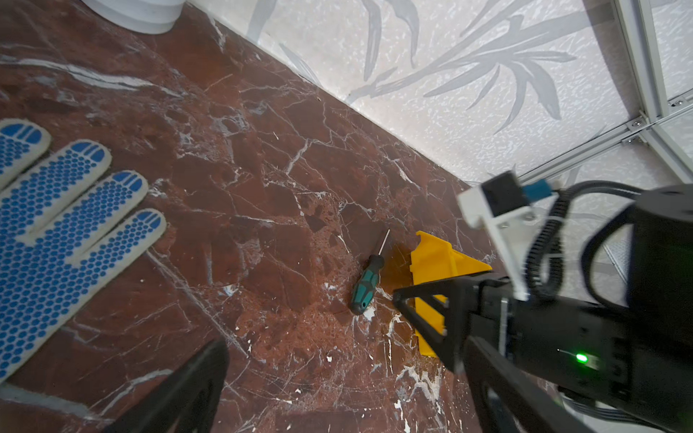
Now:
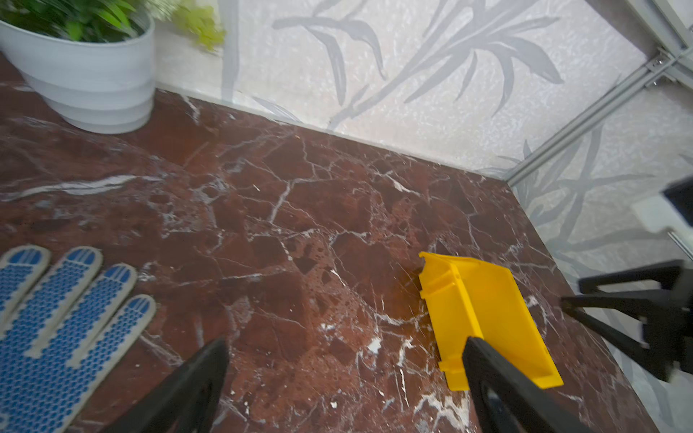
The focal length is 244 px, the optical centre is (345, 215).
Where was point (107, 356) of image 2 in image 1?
[111, 263]
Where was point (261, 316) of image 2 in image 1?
[270, 261]
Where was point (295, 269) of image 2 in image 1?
[305, 225]
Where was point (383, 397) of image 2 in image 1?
[372, 361]
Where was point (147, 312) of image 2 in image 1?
[157, 228]
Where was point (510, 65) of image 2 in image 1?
[524, 89]
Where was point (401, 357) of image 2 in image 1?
[390, 328]
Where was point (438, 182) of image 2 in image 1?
[436, 181]
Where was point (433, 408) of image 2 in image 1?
[412, 379]
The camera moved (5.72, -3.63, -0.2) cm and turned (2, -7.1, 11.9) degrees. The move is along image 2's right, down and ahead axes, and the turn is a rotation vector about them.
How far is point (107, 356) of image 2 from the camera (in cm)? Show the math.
Same point in image 1: (111, 263)
Lens distortion: small, but non-square pixels can throw off triangulation
Depth ≈ 20.1 cm
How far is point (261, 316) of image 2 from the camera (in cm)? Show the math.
Same point in image 1: (270, 261)
Lens distortion: small
Corrected for the turn = (270, 261) rotated by (-2, 7.1, -11.9) degrees = (313, 280)
Parallax in x = 313 - 261 = 52 px
Pixels from centre = 313 - 345 = -32 px
Depth = (focal length × move right - pixels from centre × move ahead) / parallax = (244 × 5.72 - (-32) × (-0.2)) / 52 = (1395.68 - 6.4) / 52 = 1389.28 / 52 = 26.7 cm
